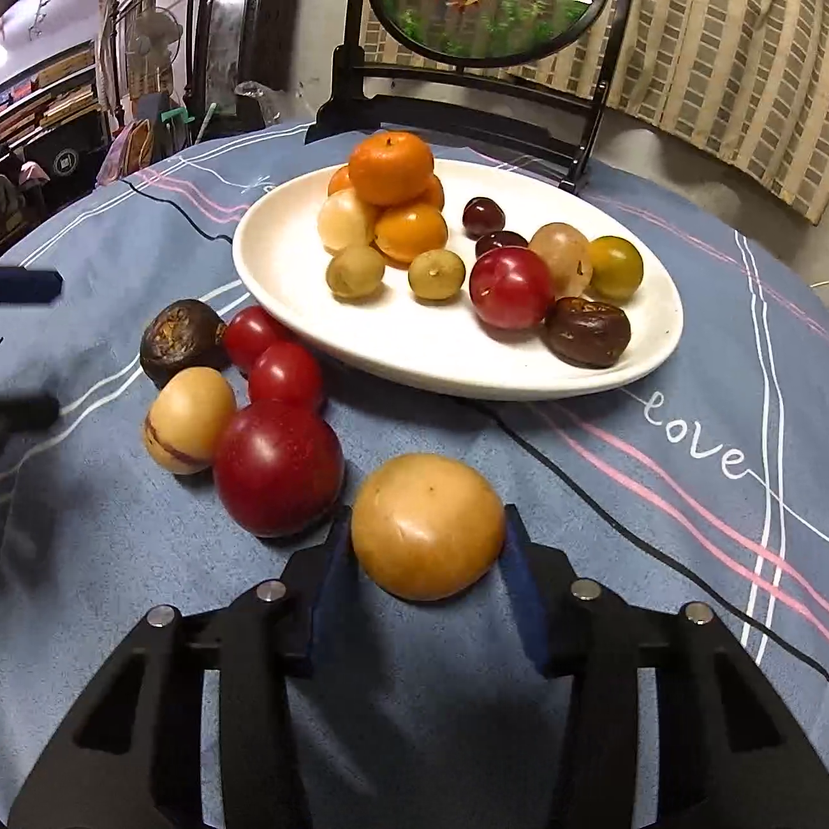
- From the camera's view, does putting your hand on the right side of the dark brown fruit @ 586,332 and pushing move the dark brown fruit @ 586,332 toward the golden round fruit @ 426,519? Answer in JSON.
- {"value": "yes"}
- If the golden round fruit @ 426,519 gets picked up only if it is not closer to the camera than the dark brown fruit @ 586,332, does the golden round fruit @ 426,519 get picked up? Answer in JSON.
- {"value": "no"}
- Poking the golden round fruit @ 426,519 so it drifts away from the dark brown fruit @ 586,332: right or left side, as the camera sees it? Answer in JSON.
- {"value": "right"}
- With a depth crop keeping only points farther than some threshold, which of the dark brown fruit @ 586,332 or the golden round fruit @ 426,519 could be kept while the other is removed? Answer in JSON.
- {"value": "the dark brown fruit"}
